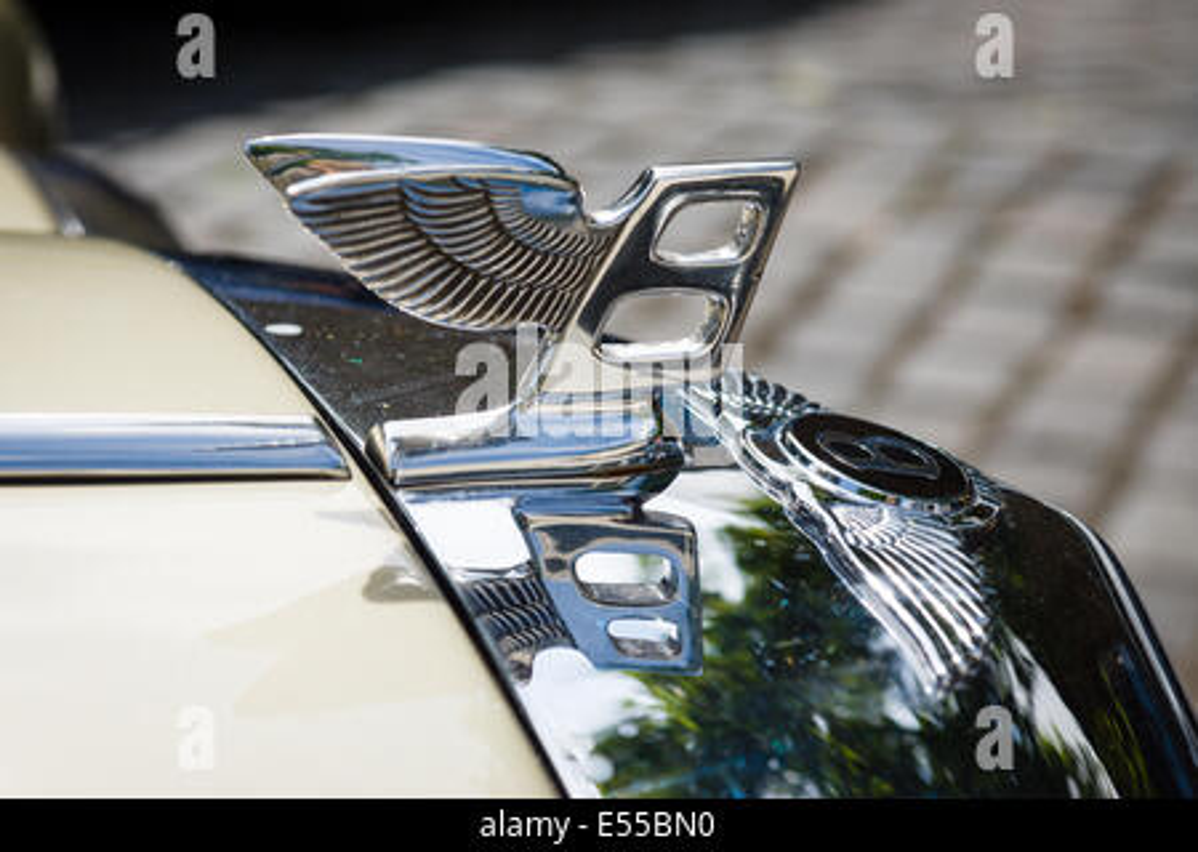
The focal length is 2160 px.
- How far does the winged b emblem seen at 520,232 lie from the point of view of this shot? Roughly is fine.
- 48cm
